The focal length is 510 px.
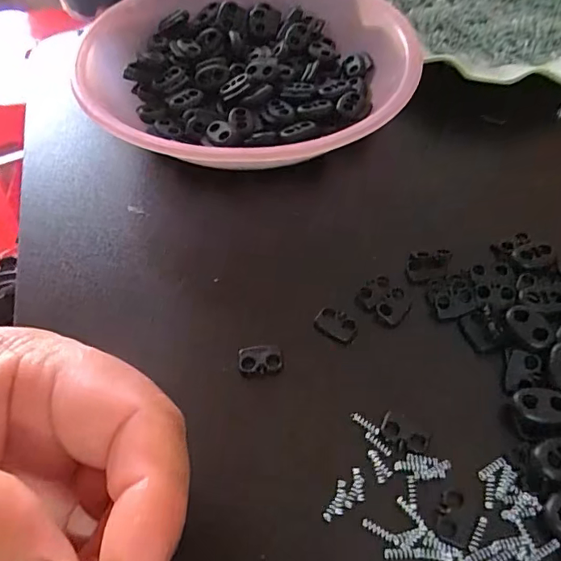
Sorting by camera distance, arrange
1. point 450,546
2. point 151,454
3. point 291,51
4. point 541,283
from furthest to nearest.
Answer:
point 291,51, point 541,283, point 450,546, point 151,454

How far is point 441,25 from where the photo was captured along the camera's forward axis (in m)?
0.33

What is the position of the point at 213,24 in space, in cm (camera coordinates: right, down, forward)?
(-4.3, -16.6, 32.9)

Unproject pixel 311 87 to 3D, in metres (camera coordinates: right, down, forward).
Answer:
(0.018, -0.114, 0.297)

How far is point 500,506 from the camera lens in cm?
17.4

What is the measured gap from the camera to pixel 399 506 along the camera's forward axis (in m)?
0.17

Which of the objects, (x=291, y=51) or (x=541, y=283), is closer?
(x=541, y=283)

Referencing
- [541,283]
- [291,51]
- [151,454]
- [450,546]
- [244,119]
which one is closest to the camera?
[151,454]

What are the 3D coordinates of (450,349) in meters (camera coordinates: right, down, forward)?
(0.072, 0.029, 0.213)

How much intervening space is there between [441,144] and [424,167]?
20 millimetres

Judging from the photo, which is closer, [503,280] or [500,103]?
[503,280]

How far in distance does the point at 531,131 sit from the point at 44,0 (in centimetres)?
134.5

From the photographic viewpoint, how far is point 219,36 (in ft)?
1.06

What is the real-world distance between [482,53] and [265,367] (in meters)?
0.26

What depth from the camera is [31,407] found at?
0.401 ft

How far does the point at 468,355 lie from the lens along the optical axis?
21.0 cm

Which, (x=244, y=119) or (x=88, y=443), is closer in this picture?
(x=88, y=443)

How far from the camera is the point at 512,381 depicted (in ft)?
0.65

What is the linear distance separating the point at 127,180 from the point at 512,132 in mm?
872

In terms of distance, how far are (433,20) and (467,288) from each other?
207mm

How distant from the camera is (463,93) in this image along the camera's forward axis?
29.5cm

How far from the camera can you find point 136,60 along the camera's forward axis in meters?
0.31

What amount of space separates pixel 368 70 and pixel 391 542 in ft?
0.87
